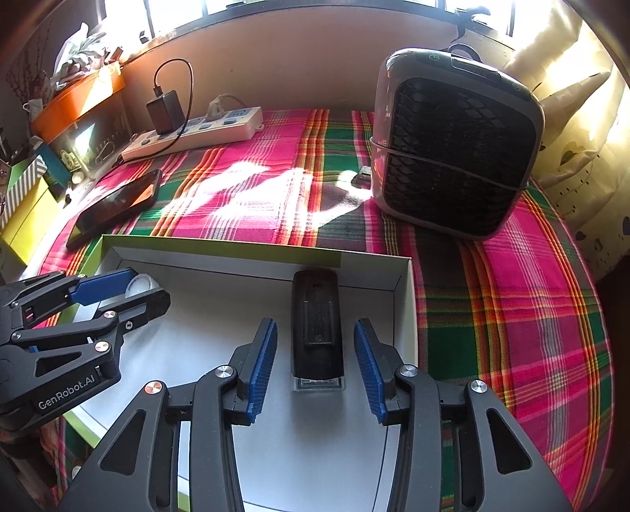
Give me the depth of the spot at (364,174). 21.8 cm.
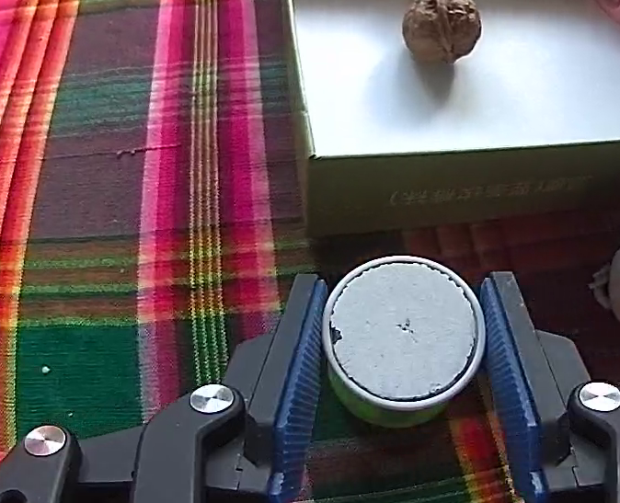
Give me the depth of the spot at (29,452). 7.6 cm.
